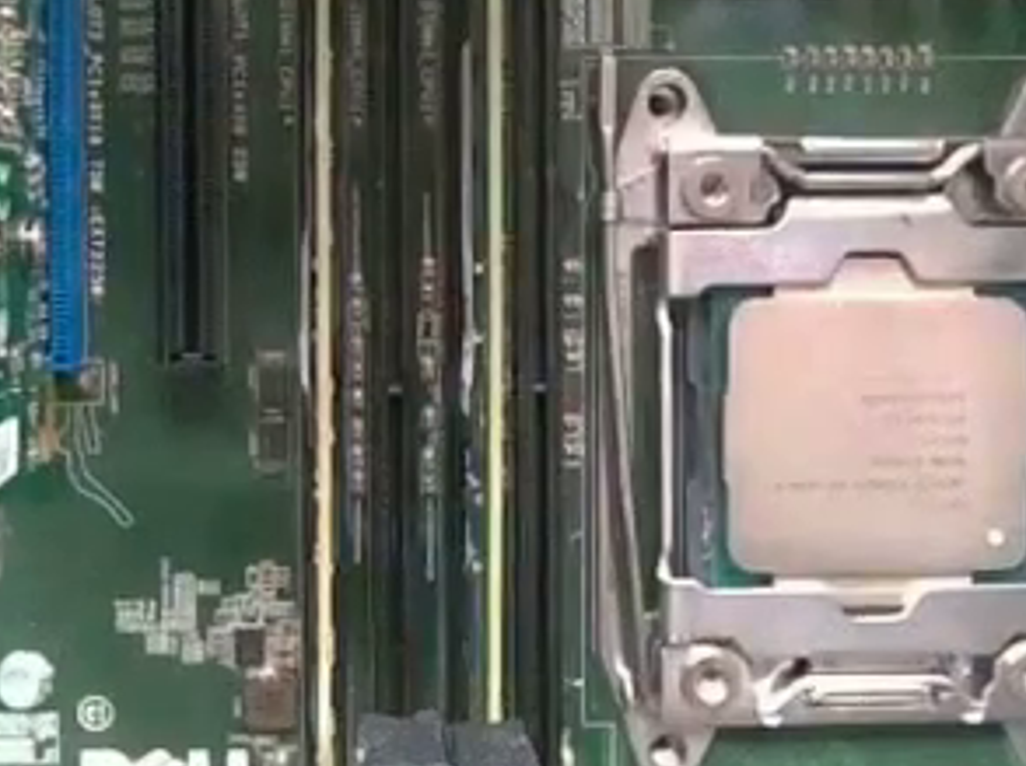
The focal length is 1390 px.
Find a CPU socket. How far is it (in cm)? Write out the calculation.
Location: (870, 519)
Edge pixels: (868, 141), (868, 725)
Span in pixels = 725 − 141 = 584 px
Actual span ≈ 8.3 cm
Depth = focal length × actual span / span in pixels = 1390 × 8.3 / 584 = 19.8 cm
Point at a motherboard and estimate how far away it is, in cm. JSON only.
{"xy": [169, 89], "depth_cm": 19.5}
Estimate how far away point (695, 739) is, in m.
0.20
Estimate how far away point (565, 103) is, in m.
0.20
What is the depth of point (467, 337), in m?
0.20
